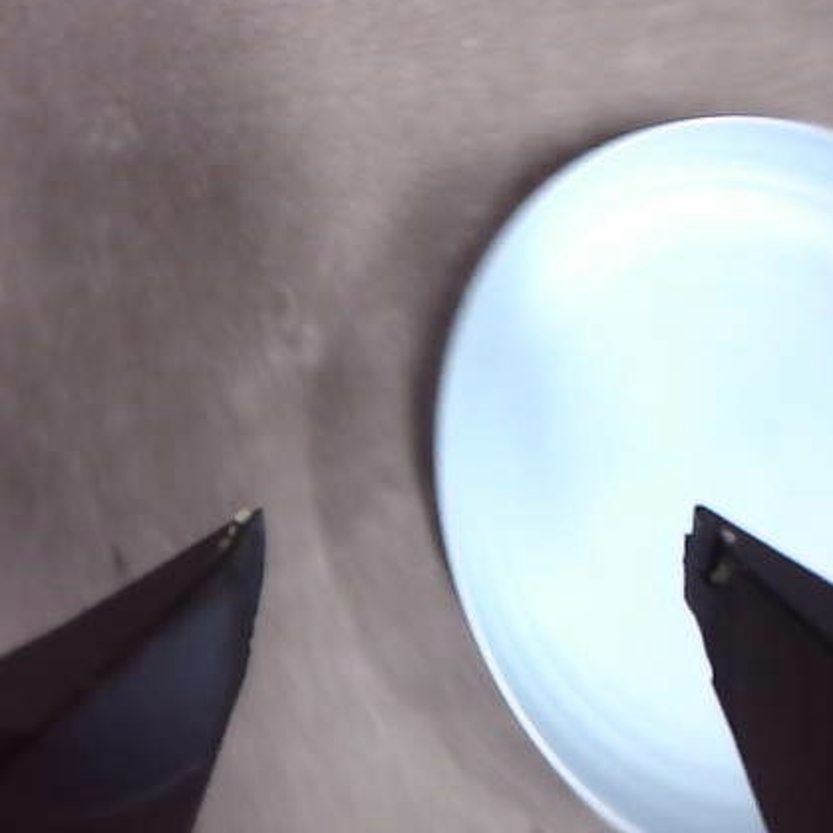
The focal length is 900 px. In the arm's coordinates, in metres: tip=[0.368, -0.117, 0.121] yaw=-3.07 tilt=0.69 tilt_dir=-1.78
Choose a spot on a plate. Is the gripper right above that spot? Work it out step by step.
Plate: pixel (746, 317)
Spot straight below the gripper: (384, 581)
Offset right in the picture ≈ 0.105 m
Offset up in the picture ≈ 0.077 m
Picture right, in the arm's axes = (cos(yaw), sin(yaw)) = (cos(-3.07), sin(-3.07)) = (-0.997, -0.072)
Picture up, in the arm's axes = (-sin(yaw), cos(yaw)) = (0.072, -0.997)
Move = offset right × picture right + offset up × picture up = 0.105 × (-0.997, -0.072) + 0.077 × (0.072, -0.997) = (-0.099, -0.084) m
New position = tip + move = (0.368, -0.117) + (-0.099, -0.084) = (0.269, -0.201) m
Length of the move = √((-0.099)² + (-0.084)²) = 0.130 m
Lined up (within 0.02 m)? 0.130 ≥ 0.02, so no
